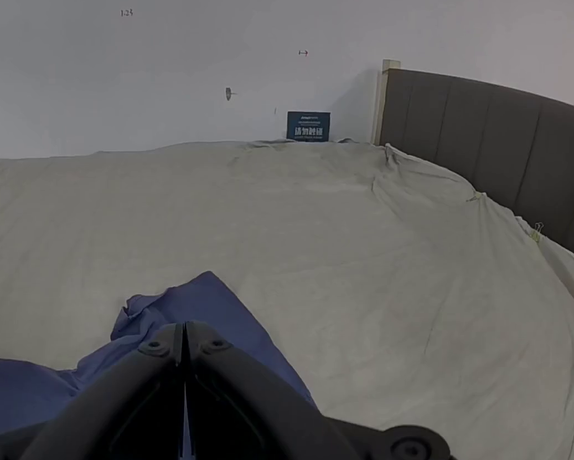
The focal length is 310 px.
Given 2000 millimeters, is the spot at pixel (267,64) nearer the camera than that?
yes
Given 200 millimeters, is the spot at pixel (146,292) nearer the camera than that?
no
Given 2000 millimeters, is the spot at pixel (247,24) nearer the camera than that?
yes
